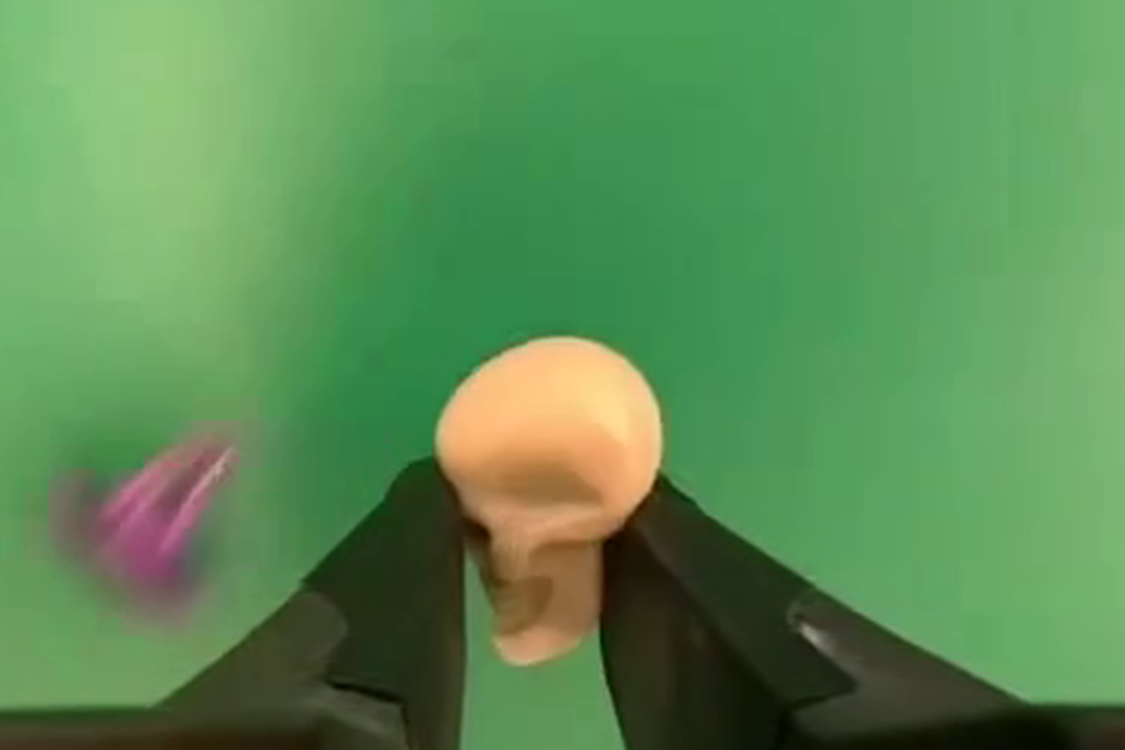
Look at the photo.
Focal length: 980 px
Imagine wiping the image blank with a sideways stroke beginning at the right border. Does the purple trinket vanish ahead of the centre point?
No
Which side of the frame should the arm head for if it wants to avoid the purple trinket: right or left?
Right
